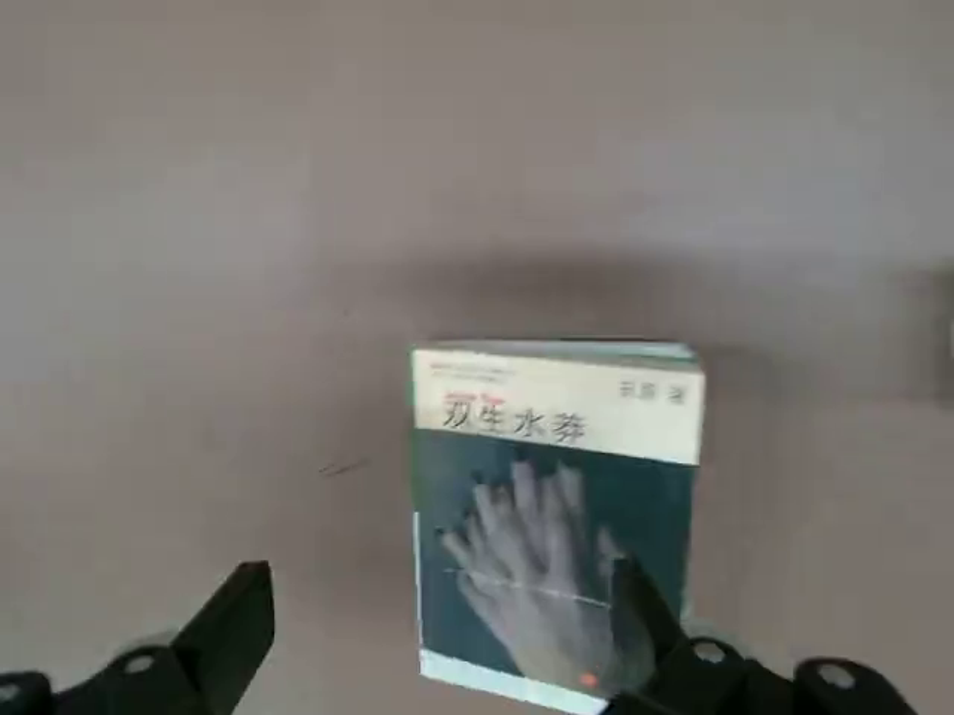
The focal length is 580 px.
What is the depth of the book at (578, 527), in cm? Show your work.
Real size ≈ 17.1 cm
Opposite edges: (415, 527), (689, 527)
Apparent size = 689 − 415 = 274 px
Distance = focal length × real size ÷ apparent size = 580 × 17.1 ÷ 274 = 36.2 cm
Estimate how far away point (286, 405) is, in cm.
45.0
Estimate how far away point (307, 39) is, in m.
0.392
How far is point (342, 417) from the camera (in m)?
0.437
